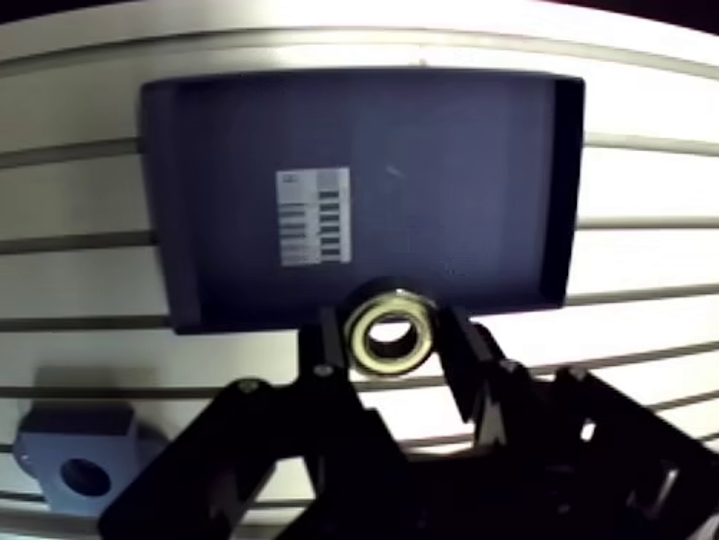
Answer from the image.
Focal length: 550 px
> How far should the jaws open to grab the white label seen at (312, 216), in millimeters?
Around 37 mm.
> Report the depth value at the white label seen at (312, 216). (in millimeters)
Around 276 mm.
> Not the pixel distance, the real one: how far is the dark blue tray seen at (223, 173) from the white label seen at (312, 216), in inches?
Around 1.9 in.
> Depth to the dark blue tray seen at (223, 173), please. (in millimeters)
Around 266 mm.
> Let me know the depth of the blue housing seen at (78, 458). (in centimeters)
Around 32.0 cm.
